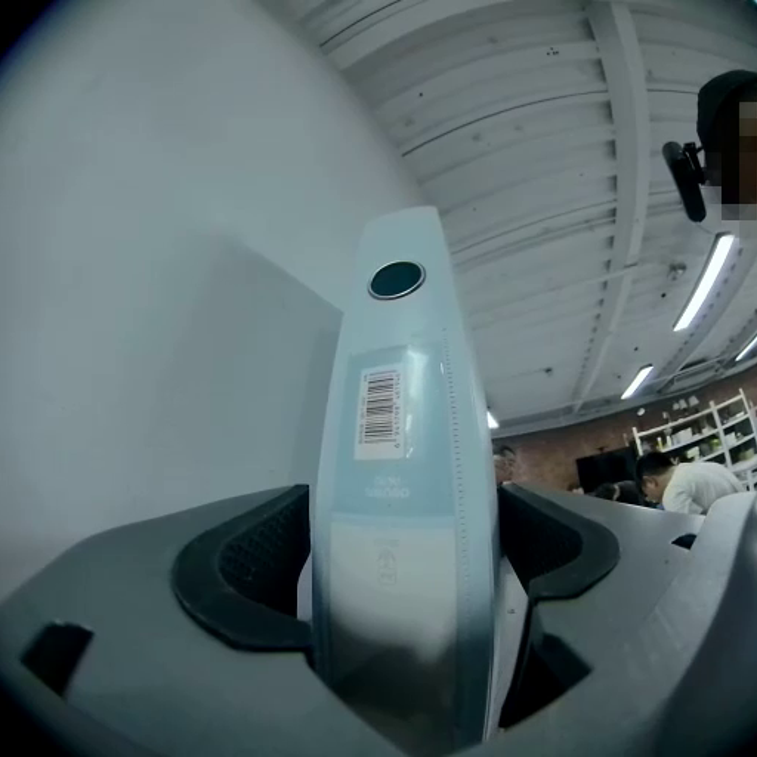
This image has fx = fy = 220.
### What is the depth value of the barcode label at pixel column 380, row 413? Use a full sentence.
The barcode label at pixel column 380, row 413 lies at roughly 0.076 metres from the camera.

